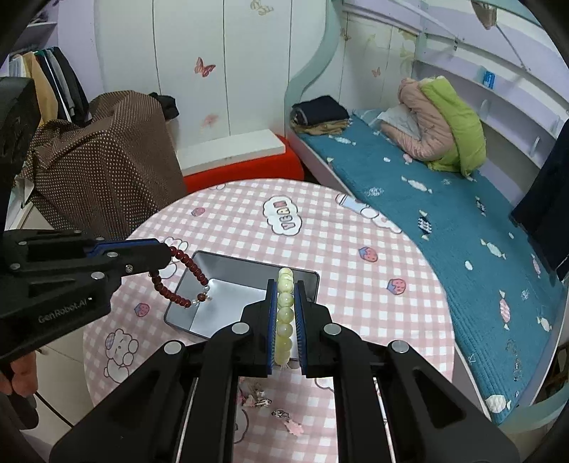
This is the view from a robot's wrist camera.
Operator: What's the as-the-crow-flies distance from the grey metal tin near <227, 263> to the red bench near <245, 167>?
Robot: It's about 97.9 cm.
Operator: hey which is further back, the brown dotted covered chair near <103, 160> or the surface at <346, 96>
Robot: The surface at <346, 96> is further.
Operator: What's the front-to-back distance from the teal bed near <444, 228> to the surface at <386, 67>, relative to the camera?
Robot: Just about 47.6 cm.
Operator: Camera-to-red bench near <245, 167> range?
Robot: Approximately 113.7 cm.
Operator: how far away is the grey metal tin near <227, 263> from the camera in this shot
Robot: It's roughly 24.6 cm from the lens.
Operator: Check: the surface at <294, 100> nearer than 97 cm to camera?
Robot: No
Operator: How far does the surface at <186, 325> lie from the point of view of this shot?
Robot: Looks like 22.6 cm.
